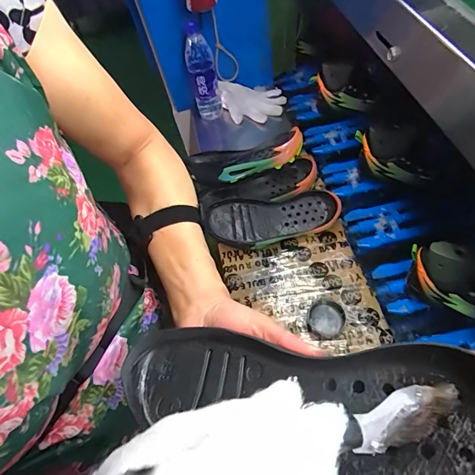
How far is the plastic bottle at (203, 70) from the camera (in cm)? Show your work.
Opposite edges: (192, 20), (208, 119)
Actual size ≈ 24.5 cm
Apparent size = √((208 − 192)² + (119 − 20)²) = 100 px
Focal length ≈ 360 px
Distance from the camera = focal length × actual size ÷ apparent size = 360 × 24.5 ÷ 100 = 88.2 cm
